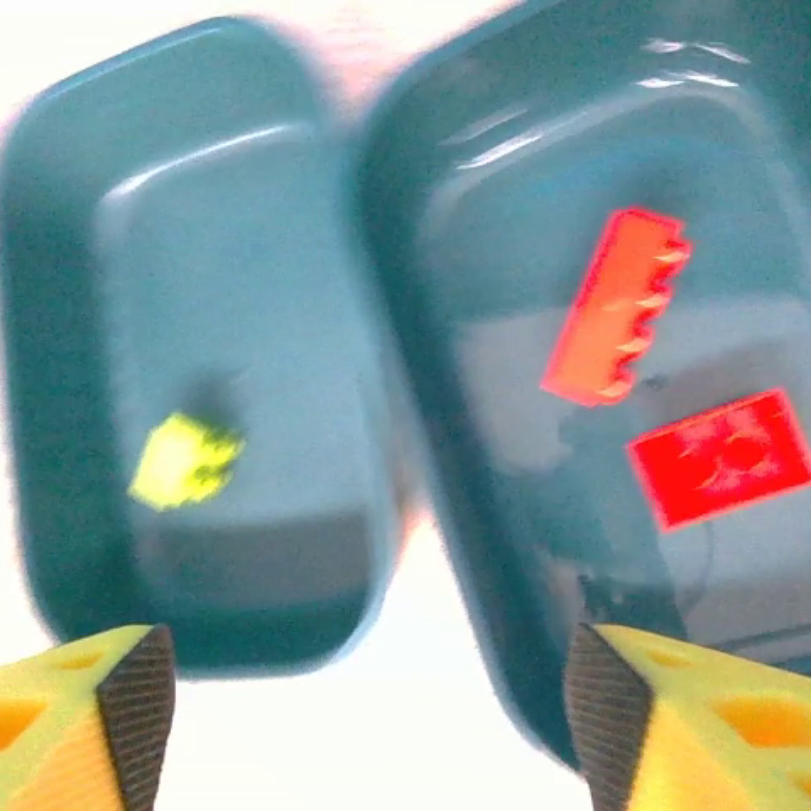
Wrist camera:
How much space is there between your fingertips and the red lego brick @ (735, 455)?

17.5 cm.

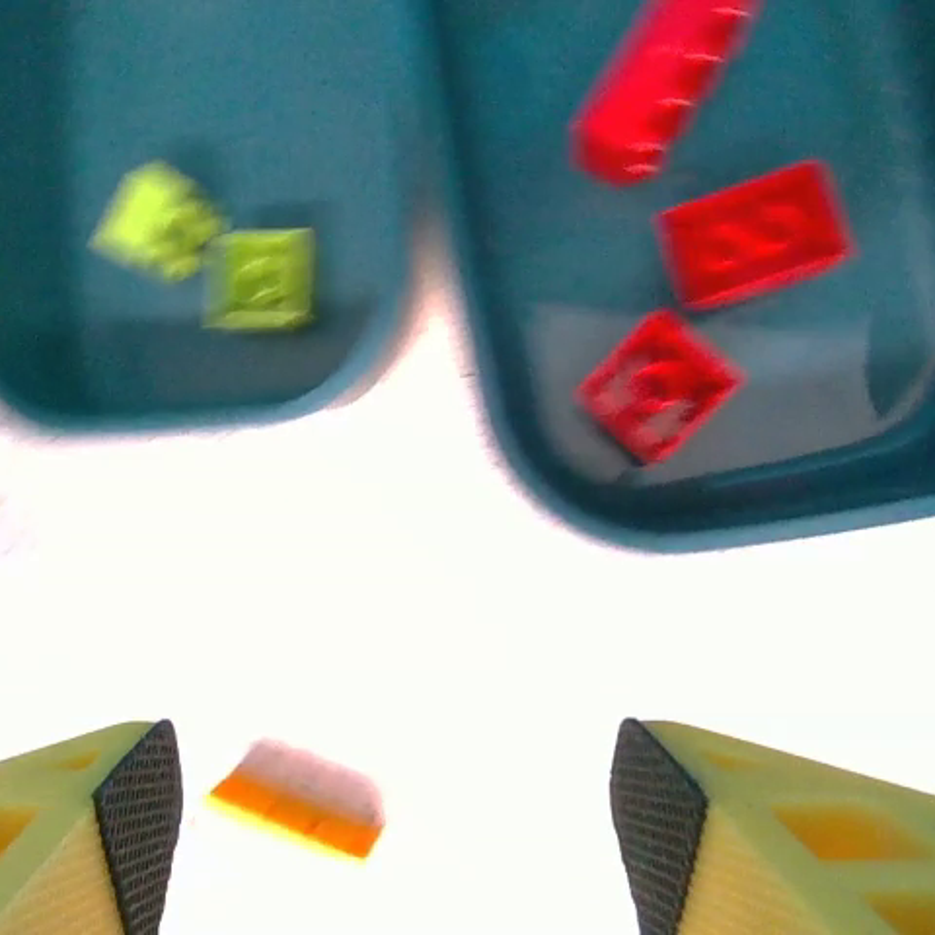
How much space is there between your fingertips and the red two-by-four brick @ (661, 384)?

16.4 cm.

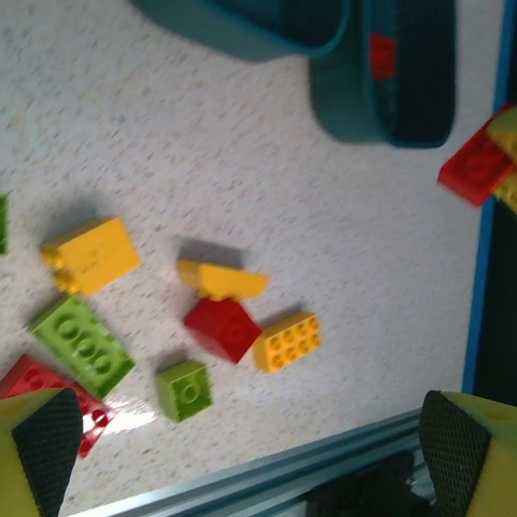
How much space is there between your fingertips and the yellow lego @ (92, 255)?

16.5 cm.

